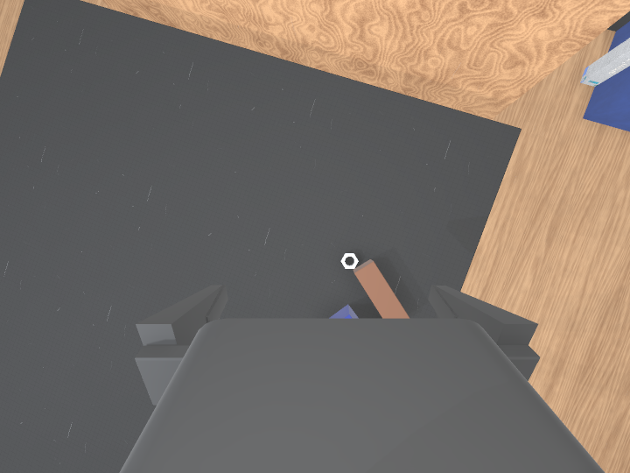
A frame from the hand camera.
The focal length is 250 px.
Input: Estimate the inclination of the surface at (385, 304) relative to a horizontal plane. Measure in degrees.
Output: 0
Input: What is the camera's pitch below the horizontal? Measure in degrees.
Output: 84
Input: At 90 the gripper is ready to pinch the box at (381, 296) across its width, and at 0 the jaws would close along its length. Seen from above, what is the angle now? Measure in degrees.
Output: 58
